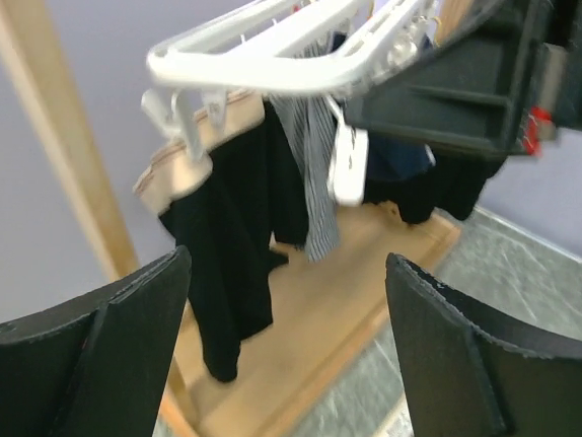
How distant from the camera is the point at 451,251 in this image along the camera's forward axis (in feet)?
2.497

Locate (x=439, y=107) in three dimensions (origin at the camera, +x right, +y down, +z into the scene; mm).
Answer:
(73, -54, 192)

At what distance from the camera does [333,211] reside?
474 mm

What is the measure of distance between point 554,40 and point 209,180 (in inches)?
9.10

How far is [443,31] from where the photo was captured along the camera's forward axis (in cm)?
54.8

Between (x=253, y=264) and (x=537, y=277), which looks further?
(x=537, y=277)

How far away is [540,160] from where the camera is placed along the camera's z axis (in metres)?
0.765

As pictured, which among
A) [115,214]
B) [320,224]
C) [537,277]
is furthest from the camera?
[537,277]

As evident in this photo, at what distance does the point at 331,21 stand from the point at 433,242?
60.3 centimetres

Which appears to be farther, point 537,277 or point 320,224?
point 537,277

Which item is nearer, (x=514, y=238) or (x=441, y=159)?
(x=441, y=159)

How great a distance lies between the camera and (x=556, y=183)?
766 mm

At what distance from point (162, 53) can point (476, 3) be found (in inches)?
6.97

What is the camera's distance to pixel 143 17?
502 mm

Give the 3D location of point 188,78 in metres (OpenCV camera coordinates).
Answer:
(-0.055, -0.075, 0.212)

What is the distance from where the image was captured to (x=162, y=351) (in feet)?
0.404

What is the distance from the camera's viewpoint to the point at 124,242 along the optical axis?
28.0 cm

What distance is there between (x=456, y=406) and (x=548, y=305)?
2.424 feet

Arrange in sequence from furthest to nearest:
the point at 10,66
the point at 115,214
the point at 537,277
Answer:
the point at 537,277 → the point at 115,214 → the point at 10,66

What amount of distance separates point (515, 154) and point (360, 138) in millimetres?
74

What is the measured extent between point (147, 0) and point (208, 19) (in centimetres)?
9.3

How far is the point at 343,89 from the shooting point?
0.653 feet

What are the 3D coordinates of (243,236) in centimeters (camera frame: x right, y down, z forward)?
(-4.2, 1.6, 35.5)
